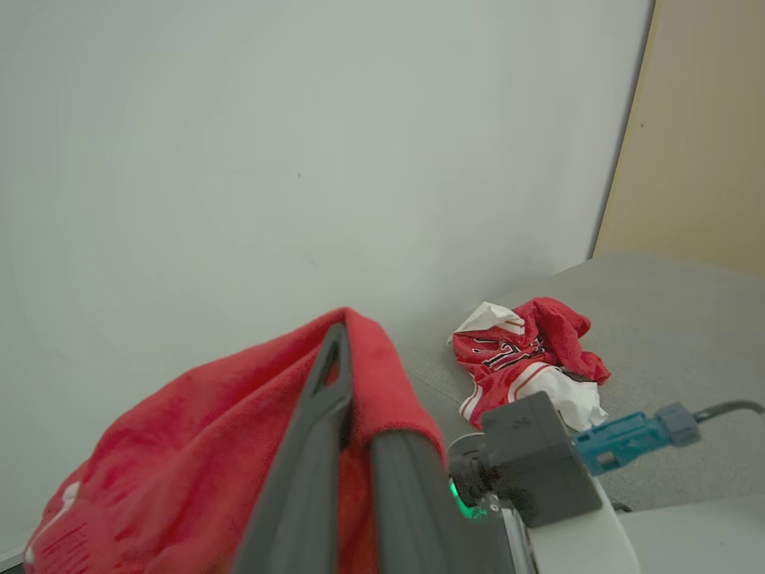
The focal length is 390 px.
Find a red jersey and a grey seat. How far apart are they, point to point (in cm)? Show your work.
Red jersey: at (523, 358), depth ≈ 53.6 cm
Grey seat: at (693, 319), depth ≈ 66.7 cm
Difference across the image ≈ 37.4 cm
Depth difference = 66.7 - 53.6 = 13.1 cm
Distance = √(difference across the image² + depth difference²) = √(37.4² + 13.1²) = 39.6 cm
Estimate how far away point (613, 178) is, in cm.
155.9
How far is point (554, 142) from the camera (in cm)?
118.5
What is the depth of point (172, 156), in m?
0.56
